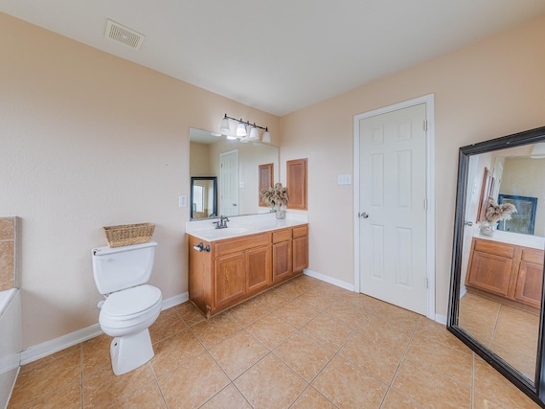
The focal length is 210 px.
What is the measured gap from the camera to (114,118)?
1.81m

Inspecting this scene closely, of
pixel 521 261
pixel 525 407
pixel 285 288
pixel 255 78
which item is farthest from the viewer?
pixel 285 288

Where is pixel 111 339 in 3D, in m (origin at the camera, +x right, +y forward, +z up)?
(-1.37, 1.73, -1.14)

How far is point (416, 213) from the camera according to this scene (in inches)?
82.0

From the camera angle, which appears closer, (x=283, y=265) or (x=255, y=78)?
(x=255, y=78)

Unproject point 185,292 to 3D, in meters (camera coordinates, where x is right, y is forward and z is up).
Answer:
(-0.97, 2.29, -0.98)

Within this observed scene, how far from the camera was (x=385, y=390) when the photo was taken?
130cm

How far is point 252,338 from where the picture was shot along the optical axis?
5.68 feet

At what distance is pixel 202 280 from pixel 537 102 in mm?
3006

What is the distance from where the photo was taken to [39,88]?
4.92 feet

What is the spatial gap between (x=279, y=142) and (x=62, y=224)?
2.70m

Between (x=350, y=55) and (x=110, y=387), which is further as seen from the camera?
(x=350, y=55)

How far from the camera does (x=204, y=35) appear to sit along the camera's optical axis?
162 cm

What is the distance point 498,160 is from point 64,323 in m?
3.52

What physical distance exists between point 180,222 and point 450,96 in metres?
2.84

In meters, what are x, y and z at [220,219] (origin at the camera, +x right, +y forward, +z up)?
(-0.63, 2.51, -0.18)

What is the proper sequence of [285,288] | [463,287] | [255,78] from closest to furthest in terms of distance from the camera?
[463,287] → [255,78] → [285,288]

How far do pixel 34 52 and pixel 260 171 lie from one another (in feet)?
7.61

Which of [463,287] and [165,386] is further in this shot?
[463,287]

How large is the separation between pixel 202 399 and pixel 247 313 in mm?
881

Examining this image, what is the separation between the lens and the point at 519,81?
159 cm

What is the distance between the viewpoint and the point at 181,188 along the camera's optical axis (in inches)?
88.0

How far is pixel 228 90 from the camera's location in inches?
96.0
